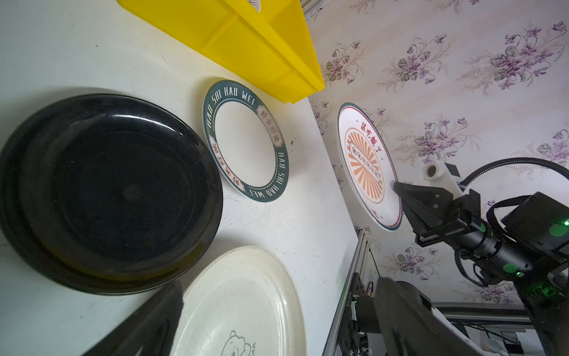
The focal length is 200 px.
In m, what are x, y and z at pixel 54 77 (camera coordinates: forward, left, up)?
(0.151, 0.171, 0.069)

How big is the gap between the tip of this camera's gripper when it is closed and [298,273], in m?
0.26

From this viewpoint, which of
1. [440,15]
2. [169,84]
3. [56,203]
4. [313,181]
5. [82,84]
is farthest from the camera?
[440,15]

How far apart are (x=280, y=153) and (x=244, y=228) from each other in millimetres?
155

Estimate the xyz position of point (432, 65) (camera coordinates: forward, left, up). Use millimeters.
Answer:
(557, -424, 288)

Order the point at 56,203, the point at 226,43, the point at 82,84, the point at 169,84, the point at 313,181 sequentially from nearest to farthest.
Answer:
the point at 56,203 < the point at 82,84 < the point at 169,84 < the point at 226,43 < the point at 313,181

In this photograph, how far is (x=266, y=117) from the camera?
36.3 centimetres

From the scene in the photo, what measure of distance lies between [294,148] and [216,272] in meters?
0.31

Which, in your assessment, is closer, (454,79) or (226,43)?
(226,43)

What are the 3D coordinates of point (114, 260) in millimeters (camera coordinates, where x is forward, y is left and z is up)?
(138, 115, -54)

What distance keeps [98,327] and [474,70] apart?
818 mm

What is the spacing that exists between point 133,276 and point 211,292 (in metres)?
0.08

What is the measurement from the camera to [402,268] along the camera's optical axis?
70.3cm

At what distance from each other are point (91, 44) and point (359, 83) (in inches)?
25.76

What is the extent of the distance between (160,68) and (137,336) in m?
0.25

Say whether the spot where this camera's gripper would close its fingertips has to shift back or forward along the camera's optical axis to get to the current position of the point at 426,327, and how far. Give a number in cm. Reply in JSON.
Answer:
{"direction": "back", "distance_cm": 3.0}

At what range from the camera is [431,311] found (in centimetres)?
33.6

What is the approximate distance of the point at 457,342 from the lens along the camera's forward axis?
0.06 m

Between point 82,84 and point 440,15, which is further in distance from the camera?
point 440,15

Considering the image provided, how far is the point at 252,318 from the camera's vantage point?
0.23 metres

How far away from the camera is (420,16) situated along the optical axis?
1.795 ft

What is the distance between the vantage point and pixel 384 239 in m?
0.71

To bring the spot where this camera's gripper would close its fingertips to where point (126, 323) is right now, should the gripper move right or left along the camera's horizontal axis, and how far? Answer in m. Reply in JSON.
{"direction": "left", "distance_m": 0.051}

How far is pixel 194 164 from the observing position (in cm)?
21.7

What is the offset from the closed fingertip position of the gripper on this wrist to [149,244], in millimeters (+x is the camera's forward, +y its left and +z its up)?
(68, 106, -1)

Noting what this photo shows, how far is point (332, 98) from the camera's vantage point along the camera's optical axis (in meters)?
0.69
